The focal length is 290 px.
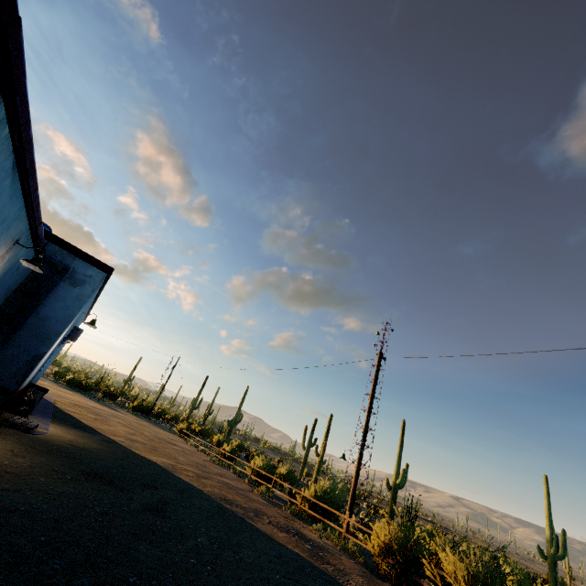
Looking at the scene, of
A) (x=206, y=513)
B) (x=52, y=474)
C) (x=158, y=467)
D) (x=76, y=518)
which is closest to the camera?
(x=76, y=518)

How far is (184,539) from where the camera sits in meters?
4.97

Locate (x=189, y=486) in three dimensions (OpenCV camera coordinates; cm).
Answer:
(-310, 578, 875)

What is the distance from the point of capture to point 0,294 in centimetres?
755

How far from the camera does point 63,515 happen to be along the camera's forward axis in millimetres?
4098

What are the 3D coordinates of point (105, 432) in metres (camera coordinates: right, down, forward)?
(-8.47, 6.31, 13.25)

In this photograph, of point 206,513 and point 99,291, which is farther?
point 99,291

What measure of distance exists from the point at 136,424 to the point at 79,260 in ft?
64.2

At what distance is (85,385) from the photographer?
1427 inches

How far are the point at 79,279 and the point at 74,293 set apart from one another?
46 centimetres

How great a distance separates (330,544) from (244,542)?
603cm

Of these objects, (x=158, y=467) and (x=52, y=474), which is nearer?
(x=52, y=474)

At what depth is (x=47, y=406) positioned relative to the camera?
541 inches

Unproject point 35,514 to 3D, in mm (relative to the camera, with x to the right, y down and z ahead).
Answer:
(-3376, 2896, 3838)

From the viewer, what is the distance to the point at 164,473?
912 cm

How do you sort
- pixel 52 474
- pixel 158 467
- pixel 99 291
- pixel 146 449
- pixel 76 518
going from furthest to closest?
pixel 146 449, pixel 99 291, pixel 158 467, pixel 52 474, pixel 76 518

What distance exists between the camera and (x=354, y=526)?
13.7 metres

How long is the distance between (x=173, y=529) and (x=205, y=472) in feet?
31.8

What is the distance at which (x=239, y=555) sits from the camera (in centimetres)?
519

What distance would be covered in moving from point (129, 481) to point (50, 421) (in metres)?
5.98

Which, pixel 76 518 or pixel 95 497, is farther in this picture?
pixel 95 497

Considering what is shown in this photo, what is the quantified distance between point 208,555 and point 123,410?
37624mm

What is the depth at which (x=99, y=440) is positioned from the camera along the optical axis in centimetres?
1073
